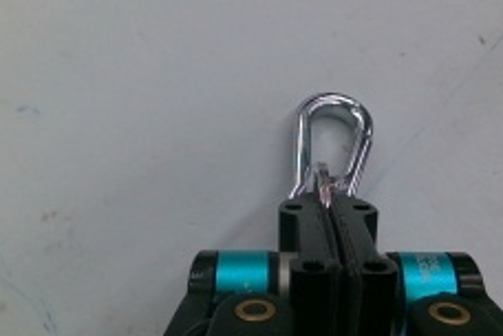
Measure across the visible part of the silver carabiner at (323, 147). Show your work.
Real size: about 2.1 cm
Endpoints: (297, 145), (367, 152)
Apparent size = sqrt((367 - 297)^2 + (152 - 145)^2) = 70 px
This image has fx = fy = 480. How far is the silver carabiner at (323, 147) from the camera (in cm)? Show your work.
Distance = focal length * real size / apparent size = 480 * 2.1 / 70 = 14.4 cm
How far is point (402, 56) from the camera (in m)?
0.158
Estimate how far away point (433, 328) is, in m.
0.067
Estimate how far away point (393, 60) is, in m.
0.157
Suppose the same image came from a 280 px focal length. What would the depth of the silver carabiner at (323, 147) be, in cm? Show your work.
Distance = focal length * real size / apparent size = 280 * 2.1 / 70 = 8.4 cm
